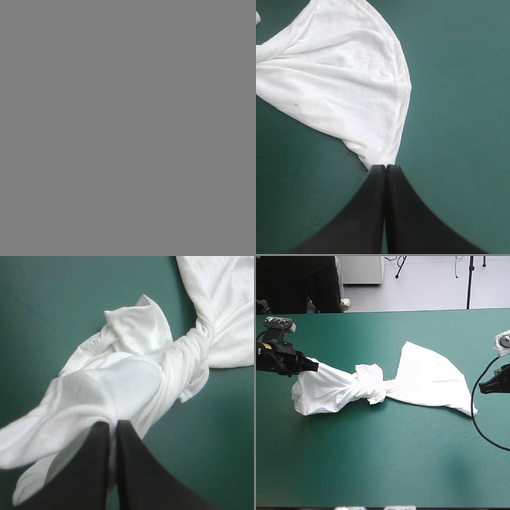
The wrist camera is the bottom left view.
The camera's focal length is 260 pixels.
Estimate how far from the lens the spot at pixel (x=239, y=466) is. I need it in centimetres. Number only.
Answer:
38.1
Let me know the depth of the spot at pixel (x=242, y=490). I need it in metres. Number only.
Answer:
0.376
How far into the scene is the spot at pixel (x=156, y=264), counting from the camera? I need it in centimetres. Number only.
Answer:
41.3
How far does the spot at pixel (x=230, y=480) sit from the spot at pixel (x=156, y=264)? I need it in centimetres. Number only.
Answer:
33.6
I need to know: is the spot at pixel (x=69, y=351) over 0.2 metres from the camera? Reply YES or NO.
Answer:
YES
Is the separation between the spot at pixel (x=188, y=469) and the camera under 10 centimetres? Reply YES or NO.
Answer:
NO
